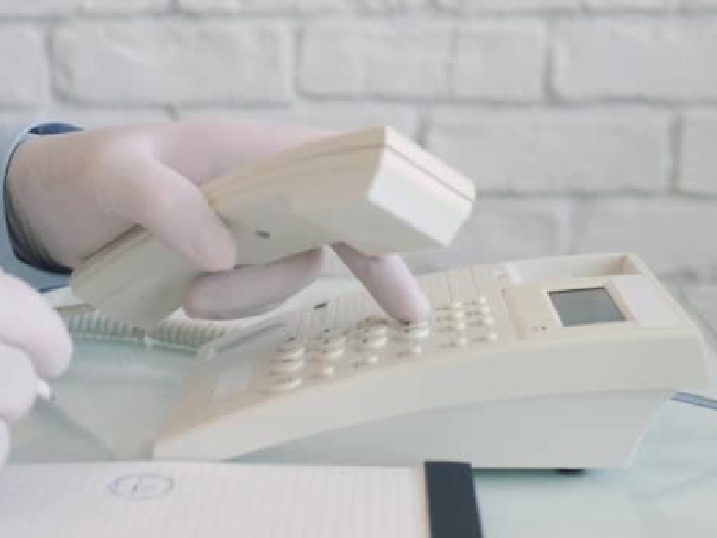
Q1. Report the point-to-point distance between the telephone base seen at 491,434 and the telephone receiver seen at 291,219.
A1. 11.5cm.

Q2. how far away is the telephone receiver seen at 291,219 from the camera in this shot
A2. 60.2cm.

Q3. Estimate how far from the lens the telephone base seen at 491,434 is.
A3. 60.0cm.

